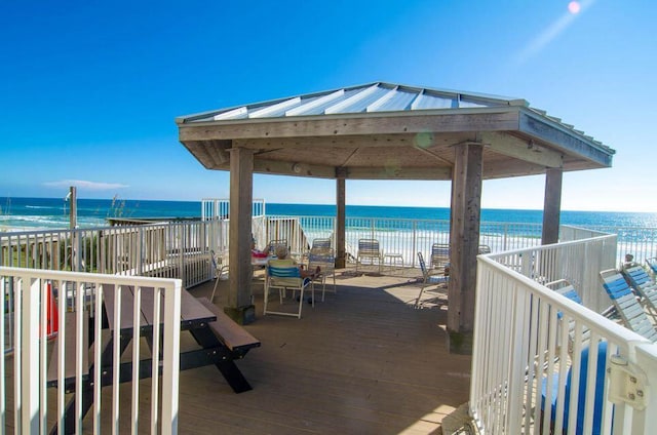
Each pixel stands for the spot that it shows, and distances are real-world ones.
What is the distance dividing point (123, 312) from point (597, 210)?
80183mm

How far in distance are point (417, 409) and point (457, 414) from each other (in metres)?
0.32

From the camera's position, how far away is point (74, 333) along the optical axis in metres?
2.66

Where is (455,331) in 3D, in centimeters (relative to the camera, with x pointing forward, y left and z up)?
(368, -144, -130)

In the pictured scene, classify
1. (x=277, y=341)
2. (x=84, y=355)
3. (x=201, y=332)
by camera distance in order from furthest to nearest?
(x=277, y=341)
(x=201, y=332)
(x=84, y=355)

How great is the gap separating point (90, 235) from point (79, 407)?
3681mm

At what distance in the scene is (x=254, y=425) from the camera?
2.34m

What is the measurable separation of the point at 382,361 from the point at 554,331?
2450 millimetres

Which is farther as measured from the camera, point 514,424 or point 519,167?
point 519,167

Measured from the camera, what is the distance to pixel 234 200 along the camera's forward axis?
14.1 ft

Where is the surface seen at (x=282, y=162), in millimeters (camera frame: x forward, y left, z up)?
(6559, 921, 1107)

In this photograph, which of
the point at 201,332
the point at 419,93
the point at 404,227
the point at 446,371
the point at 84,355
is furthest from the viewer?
the point at 404,227

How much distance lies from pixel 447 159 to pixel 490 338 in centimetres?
425

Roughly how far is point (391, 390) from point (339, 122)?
2660 mm

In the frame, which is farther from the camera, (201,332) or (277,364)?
(277,364)

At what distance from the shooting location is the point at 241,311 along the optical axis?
4.37m

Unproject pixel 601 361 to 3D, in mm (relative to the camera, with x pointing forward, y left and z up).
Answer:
(1565, -1311, -694)

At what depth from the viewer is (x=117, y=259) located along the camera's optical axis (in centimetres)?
499

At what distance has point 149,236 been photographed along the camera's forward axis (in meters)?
5.51

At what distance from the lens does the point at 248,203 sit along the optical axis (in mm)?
4410

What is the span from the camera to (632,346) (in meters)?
0.76

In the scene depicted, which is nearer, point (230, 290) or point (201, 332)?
point (201, 332)

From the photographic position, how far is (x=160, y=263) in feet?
18.9
